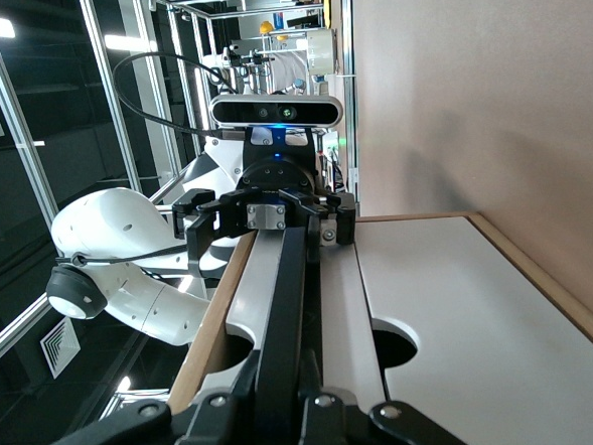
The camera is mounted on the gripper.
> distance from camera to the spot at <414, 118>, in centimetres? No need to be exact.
The camera is 55 cm from the spot at <414, 118>.
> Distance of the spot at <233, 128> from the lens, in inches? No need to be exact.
Its depth is about 13 in.
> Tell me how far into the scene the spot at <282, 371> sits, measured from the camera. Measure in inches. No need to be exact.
About 5 in from the camera.
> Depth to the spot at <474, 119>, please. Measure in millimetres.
The spot at <474, 119> sits about 338 mm away.
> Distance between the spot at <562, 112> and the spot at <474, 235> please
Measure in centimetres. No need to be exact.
I'd say 10 cm.
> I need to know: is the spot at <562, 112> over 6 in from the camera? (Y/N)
Y
